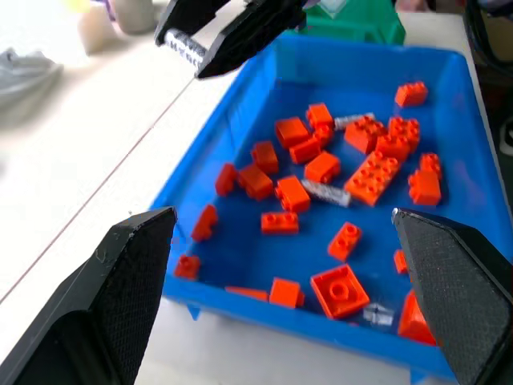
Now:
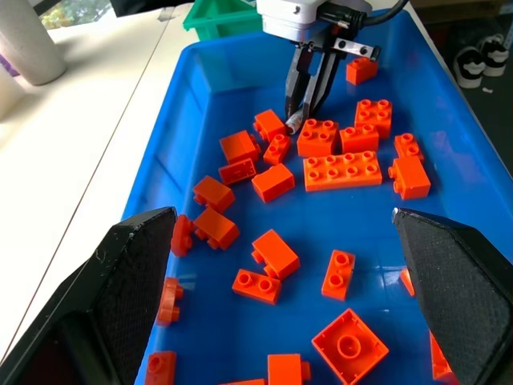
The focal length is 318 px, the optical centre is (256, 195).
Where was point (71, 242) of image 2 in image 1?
[132, 162]
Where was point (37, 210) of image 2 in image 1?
[108, 131]
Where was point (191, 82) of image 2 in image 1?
[265, 64]
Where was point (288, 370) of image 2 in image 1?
[287, 293]
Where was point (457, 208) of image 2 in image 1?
[456, 220]
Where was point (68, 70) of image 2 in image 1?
[156, 27]
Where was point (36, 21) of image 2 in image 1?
out of view
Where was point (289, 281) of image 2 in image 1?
[304, 236]
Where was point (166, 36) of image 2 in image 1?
hidden
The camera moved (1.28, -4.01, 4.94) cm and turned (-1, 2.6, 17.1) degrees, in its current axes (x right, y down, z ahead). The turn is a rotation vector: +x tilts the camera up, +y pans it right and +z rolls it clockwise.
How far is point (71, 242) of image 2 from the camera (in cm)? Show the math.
Match in image 1: (132, 162)
Lens distortion: small
Corrected for the turn = (132, 162) rotated by (1, -2.6, -17.1) degrees = (110, 197)
Disparity in y = 197 − 242 = -45 px
Pixels from centre = 197 − 195 = 2 px
Depth = (focal length × move down − pixels from centre × move ahead) ÷ disparity = (318 × (-4.01) − 2 × 4.94) ÷ (-45) = (-1275.18 − 9.88) ÷ (-45) = -1285.06 ÷ (-45) = 28.6 cm
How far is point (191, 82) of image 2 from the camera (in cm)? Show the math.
Match in image 1: (265, 64)
Lens distortion: small
Corrected for the turn = (265, 64) rotated by (1, -2.6, -17.1) degrees = (211, 63)
Disparity in x = 211 − 191 = 20 px
Pixels from centre = 211 − 256 = -45 px
Depth = (focal length × move right − pixels from centre × move ahead) ÷ disparity = (318 × 1.28 − (-45) × 4.94) ÷ 20 = (407.04 − (-222.3)) ÷ 20 = 629.34 ÷ 20 = 31.5 cm
